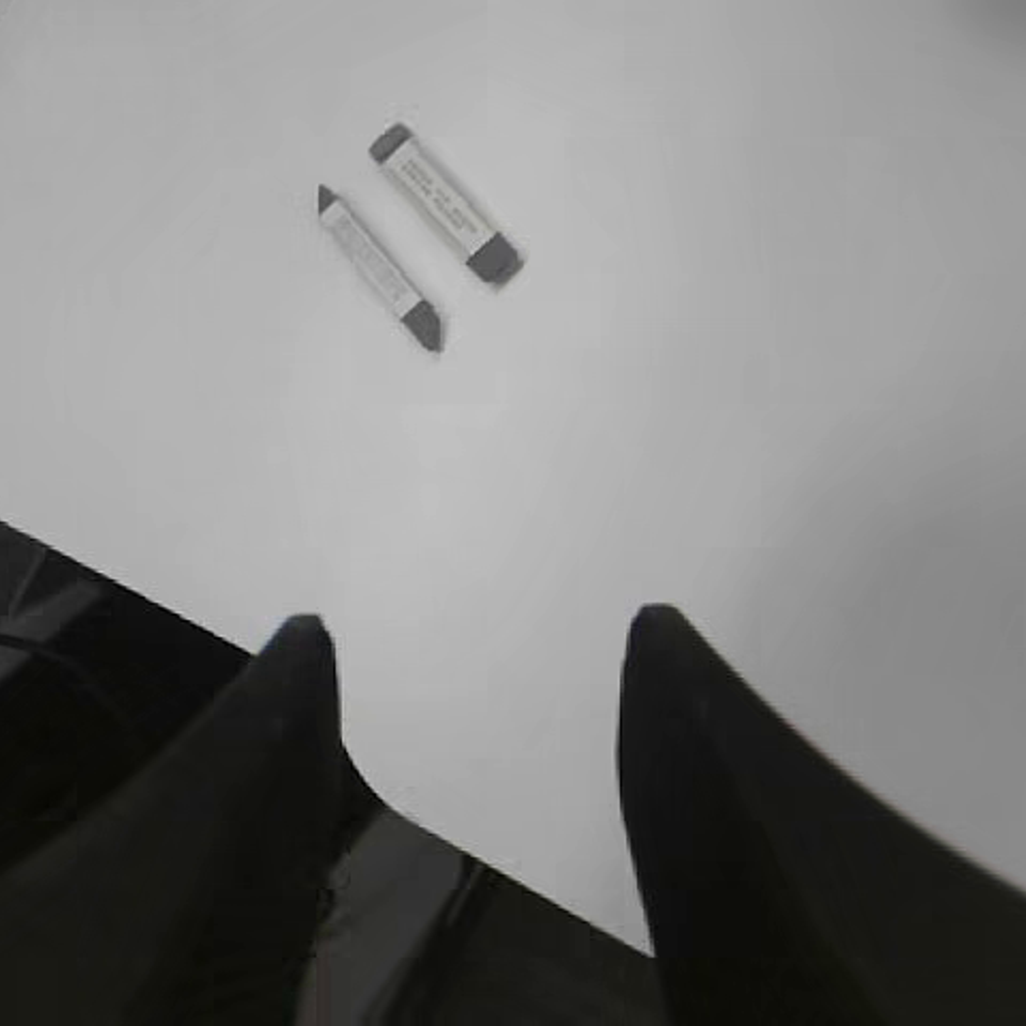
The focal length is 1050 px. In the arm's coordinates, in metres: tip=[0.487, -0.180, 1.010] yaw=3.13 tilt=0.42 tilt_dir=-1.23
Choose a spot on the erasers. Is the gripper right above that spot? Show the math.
Erasers: pixel (447, 204)
Spot straight below the gripper: (573, 521)
Gap right in the image ~ -0.041 m
Gap up in the image ~ 0.106 m
Image right, in the arm's axes = (cos(yaw), sin(yaw)) = (cos(3.13), sin(3.13)) = (-1.000, 0.012)
Image up, in the arm's axes = (-sin(yaw), cos(yaw)) = (-0.012, -1.000)
Move = gap right * image right + gap up * image up = -0.041 * (-1.000, 0.012) + 0.106 * (-0.012, -1.000) = (0.040, -0.106) m
Goal = tip + move = (0.487, -0.180) + (0.040, -0.106) = (0.527, -0.286) m
Length of the move = sqrt(0.040**2 + (-0.106)**2) = 0.113 m
Lined up (within 0.02 m)? 0.113 >= 0.02, so no
